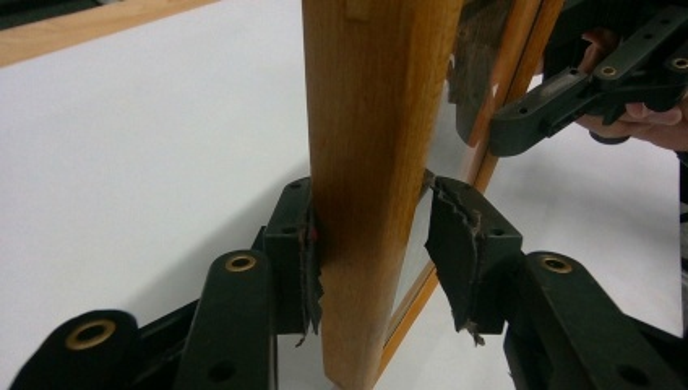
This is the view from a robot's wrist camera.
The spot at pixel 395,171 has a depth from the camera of 0.07 meters.
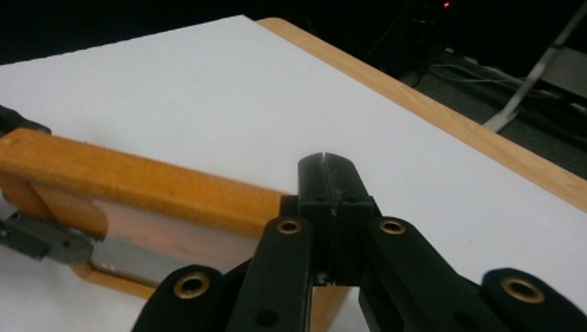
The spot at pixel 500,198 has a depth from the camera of 0.30 meters.
